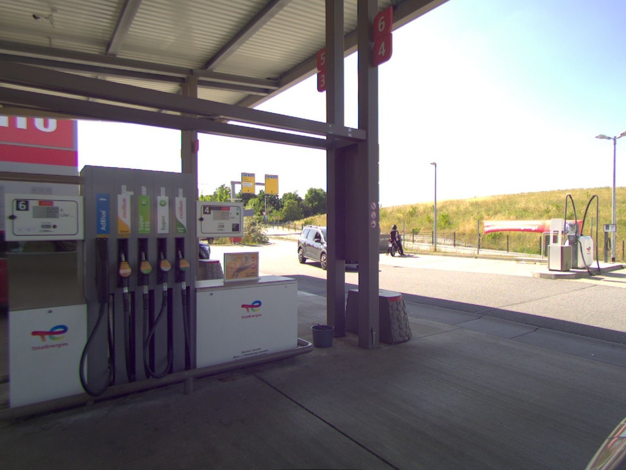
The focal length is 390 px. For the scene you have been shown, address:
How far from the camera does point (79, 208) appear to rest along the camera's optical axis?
3.30 meters

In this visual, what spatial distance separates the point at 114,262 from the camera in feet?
11.4

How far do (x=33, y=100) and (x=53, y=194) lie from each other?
98 centimetres

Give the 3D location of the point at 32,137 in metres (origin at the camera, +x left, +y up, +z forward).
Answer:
(17.66, 5.94, 24.84)

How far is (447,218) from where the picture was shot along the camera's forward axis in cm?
4784

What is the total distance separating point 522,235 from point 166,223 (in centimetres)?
4187

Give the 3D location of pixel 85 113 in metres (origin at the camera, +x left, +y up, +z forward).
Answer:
(2.22, 1.14, 3.83)

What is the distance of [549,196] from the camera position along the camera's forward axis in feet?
167

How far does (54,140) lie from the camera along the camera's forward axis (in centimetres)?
2548

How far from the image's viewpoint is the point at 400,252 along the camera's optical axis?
73.2ft

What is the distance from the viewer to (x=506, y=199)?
5222 centimetres

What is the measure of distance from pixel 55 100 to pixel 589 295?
34.3ft

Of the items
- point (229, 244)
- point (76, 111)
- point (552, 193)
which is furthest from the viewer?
point (552, 193)

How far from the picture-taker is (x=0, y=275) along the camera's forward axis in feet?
21.2

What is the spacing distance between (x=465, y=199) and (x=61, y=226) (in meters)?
61.0

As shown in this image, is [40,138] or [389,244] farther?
[40,138]

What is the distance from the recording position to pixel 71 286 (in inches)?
138

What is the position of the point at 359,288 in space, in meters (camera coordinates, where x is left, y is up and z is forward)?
(-1.22, -1.33, 10.07)

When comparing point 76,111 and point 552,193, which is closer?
point 76,111

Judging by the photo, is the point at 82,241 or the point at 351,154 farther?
the point at 351,154

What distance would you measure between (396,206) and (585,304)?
181 ft

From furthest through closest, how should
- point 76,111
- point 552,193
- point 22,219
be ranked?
1. point 552,193
2. point 76,111
3. point 22,219

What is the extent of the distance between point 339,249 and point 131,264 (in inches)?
113
